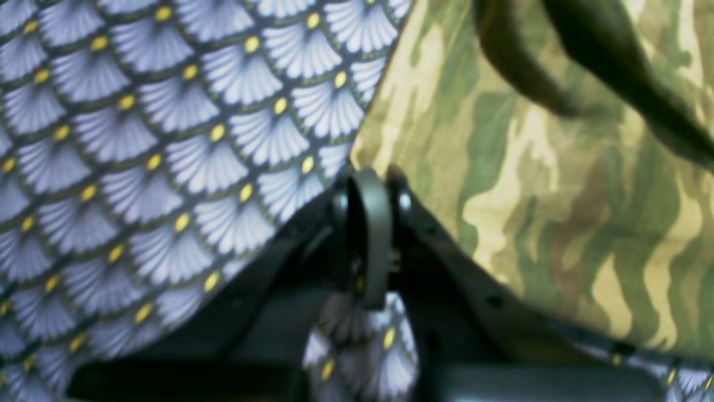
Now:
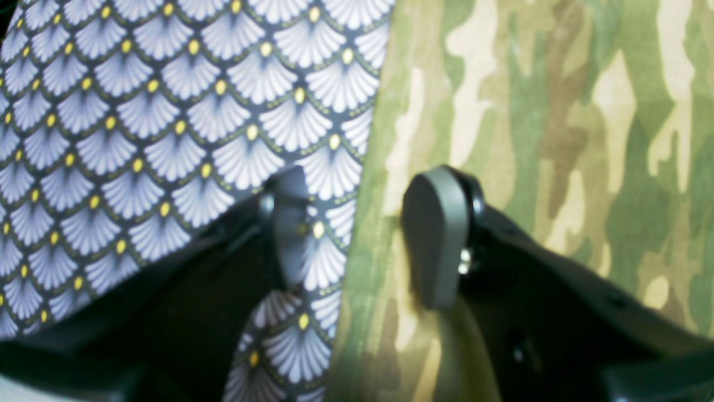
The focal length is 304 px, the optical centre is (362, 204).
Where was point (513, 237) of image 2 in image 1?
on the gripper
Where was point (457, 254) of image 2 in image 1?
moved
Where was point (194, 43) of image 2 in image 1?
out of view
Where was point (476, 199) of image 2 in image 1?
moved
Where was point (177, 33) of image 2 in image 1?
out of view
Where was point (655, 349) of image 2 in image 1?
on the gripper
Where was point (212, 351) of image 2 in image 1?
on the gripper
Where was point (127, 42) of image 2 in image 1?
out of view
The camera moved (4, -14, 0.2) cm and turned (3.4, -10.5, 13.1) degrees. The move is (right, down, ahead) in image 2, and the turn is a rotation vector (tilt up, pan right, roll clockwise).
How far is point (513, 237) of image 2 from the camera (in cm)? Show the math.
Match in image 1: it moves with the camera, so can't triangulate
Estimated depth ≈ 7.8 cm
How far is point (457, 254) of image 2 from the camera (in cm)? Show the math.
Match in image 1: it moved, so can't triangulate
Estimated depth ≈ 8.5 cm
